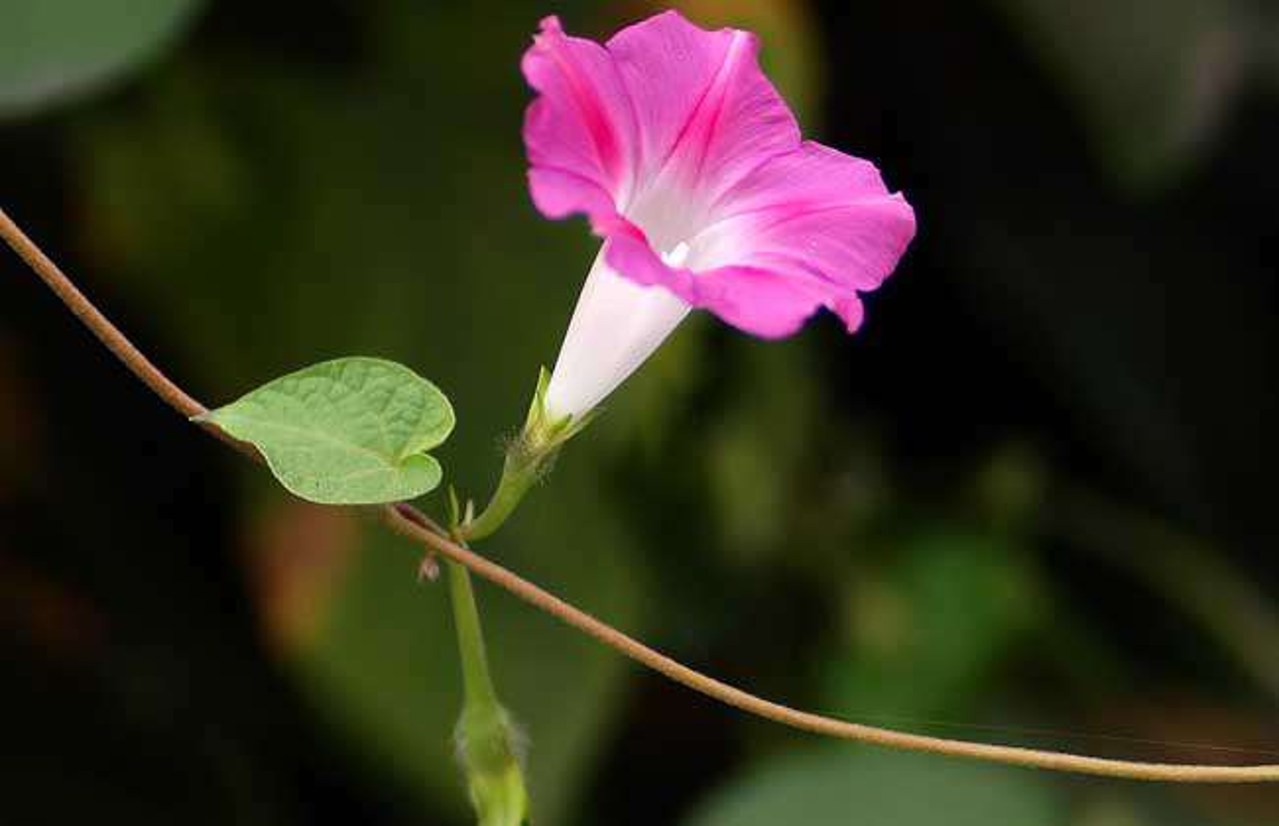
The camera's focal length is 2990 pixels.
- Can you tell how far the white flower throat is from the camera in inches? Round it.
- 15 inches
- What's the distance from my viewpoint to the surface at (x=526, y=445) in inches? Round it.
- 15 inches
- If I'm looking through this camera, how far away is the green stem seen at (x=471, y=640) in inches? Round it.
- 15 inches
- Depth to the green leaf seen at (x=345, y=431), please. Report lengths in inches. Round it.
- 14 inches
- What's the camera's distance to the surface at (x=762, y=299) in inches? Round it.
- 14 inches
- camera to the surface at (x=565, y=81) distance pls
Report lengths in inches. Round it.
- 14 inches
